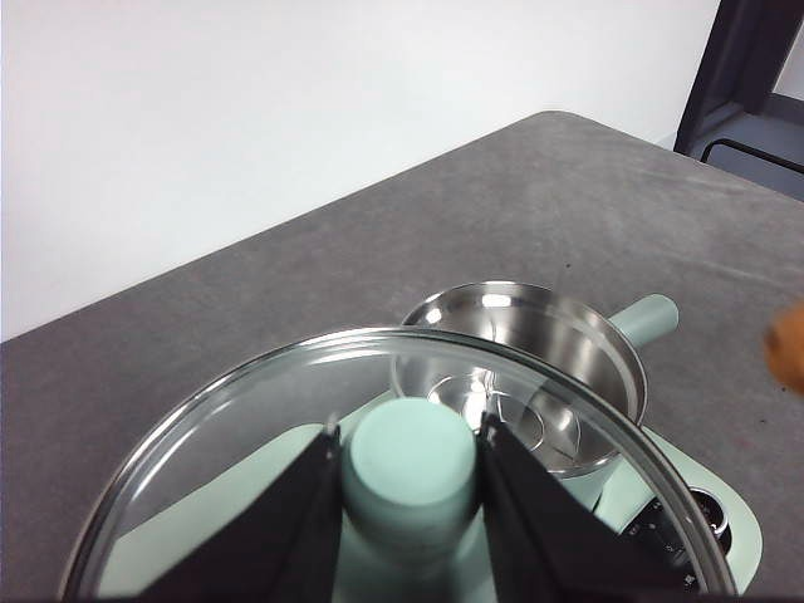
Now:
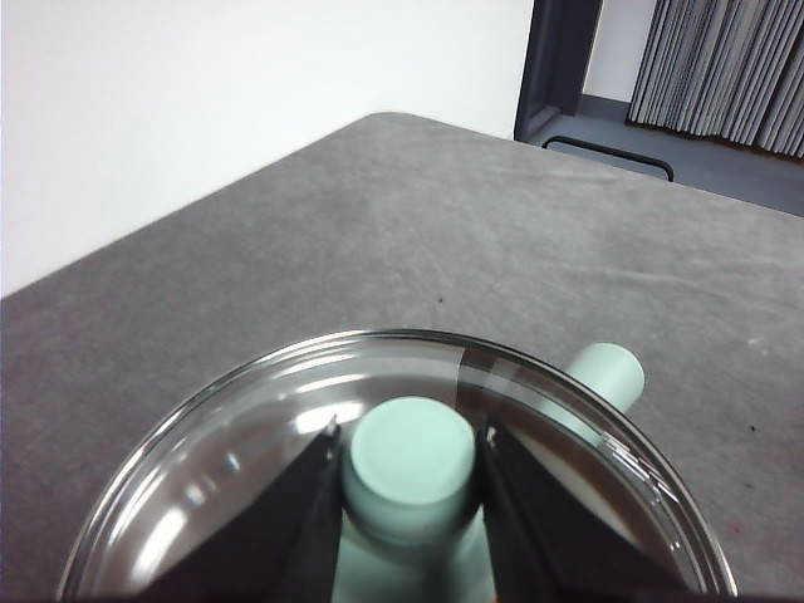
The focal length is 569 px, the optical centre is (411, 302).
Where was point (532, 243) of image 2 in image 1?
[651, 234]
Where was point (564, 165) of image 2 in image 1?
[701, 173]
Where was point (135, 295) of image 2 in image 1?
[364, 230]
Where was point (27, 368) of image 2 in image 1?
[304, 263]
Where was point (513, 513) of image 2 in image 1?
on the gripper
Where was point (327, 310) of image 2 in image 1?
[486, 259]
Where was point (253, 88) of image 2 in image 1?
[456, 91]
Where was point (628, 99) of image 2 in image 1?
out of view
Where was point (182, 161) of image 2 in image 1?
[400, 142]
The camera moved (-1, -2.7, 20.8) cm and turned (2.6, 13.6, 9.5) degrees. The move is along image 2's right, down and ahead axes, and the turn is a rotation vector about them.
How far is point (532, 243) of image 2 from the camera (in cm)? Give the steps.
Match in image 1: (651, 234)
Lens distortion: small
With the camera's turn undone = (651, 234) rotated by (-2.6, -13.6, -9.5) degrees = (492, 238)
Parallax in x = 492 - 532 = -40 px
Pixels from centre = 492 - 411 = 81 px
Depth = (focal length * move right - pixels from centre * move ahead) / parallax = (569 * (-1) - 81 * 20.8) / (-40) = (-569 - 1684.8) / (-40) = -2253.8 / (-40) = 56.3 cm
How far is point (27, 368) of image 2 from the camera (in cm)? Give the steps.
Match in image 1: (304, 263)
Lens distortion: small
With the camera's turn undone = (304, 263) rotated by (-2.6, -13.6, -9.5) degrees = (152, 318)
Parallax in x = 152 - 27 = 125 px
Pixels from centre = 152 - 411 = -259 px
Depth = (focal length * move right - pixels from centre * move ahead) / parallax = (569 * (-1) - (-259) * 20.8) / 125 = (-569 - (-5387.2)) / 125 = 4818.2 / 125 = 38.5 cm
